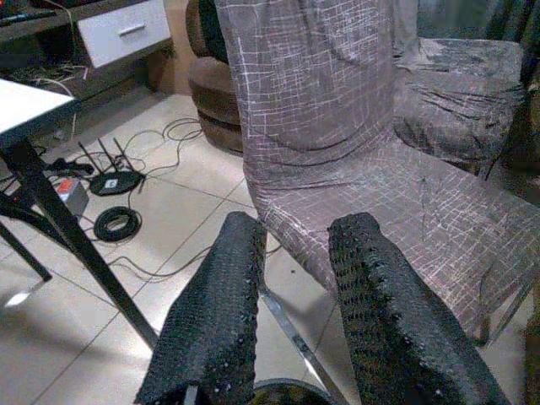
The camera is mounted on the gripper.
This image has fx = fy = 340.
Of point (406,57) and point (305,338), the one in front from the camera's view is point (305,338).
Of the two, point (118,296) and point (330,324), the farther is point (330,324).
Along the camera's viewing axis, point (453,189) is 0.645 metres out.
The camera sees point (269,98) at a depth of 0.622 metres.
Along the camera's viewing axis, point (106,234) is 1.211 metres out.
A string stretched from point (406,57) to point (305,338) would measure 0.988 metres.
